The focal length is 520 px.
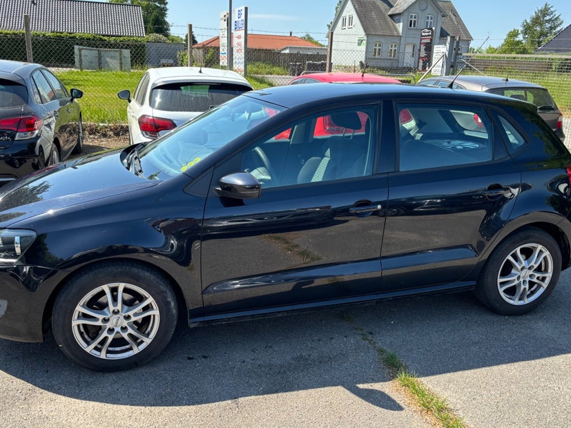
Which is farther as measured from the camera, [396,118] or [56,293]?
[396,118]

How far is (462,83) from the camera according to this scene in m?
9.28

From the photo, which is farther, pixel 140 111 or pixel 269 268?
pixel 140 111

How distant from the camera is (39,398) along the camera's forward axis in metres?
2.84

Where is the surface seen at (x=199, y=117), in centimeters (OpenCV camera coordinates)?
(-72, -80, 429)

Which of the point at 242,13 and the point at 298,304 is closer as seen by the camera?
the point at 298,304

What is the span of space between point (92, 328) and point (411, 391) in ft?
6.26

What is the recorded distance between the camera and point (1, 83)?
5.89 metres

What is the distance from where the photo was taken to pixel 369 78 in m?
8.33

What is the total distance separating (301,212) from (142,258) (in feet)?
3.26

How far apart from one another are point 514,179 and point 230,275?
2.19 metres

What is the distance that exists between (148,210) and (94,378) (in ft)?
3.44

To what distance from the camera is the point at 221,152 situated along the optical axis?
322 centimetres

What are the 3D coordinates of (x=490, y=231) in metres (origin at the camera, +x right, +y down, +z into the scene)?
(1.47, 0.13, 3.77)

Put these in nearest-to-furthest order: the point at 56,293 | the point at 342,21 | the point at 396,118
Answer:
the point at 56,293 → the point at 396,118 → the point at 342,21

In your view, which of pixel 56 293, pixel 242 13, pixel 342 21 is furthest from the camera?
pixel 342 21

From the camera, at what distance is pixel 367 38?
2207 inches

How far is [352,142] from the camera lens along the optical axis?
3519mm

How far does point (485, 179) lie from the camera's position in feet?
12.2

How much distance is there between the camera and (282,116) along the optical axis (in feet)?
11.1

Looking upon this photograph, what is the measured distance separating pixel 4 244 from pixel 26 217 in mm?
192

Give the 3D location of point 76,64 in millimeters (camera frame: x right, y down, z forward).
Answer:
(-10986, -7848, 26912)

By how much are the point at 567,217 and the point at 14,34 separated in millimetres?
29976
